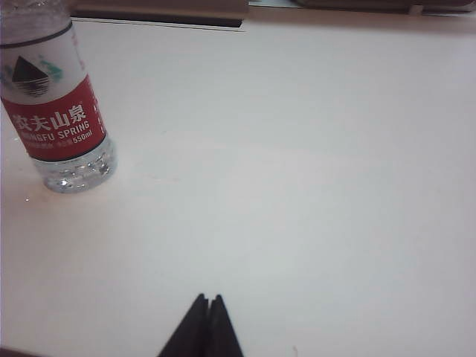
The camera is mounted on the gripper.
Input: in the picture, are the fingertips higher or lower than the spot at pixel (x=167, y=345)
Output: Higher.
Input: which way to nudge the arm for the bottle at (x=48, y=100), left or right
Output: Left.
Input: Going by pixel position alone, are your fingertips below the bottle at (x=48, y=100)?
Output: Yes.
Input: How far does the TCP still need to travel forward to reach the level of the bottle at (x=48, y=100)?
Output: 16.3 centimeters.
